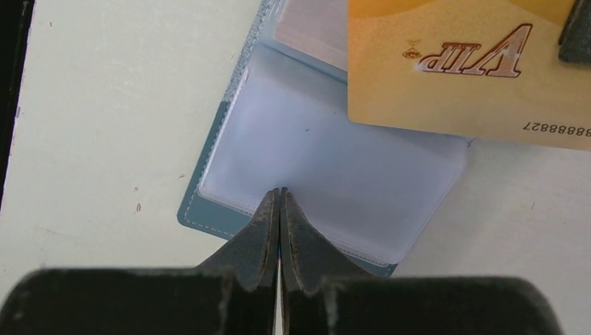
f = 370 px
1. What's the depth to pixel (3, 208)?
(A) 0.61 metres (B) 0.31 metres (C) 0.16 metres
(C)
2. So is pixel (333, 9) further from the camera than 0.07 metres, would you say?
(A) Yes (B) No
(A)
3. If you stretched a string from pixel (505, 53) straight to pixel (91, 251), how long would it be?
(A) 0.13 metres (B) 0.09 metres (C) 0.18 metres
(C)
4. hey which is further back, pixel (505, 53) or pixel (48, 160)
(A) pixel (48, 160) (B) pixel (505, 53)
(A)
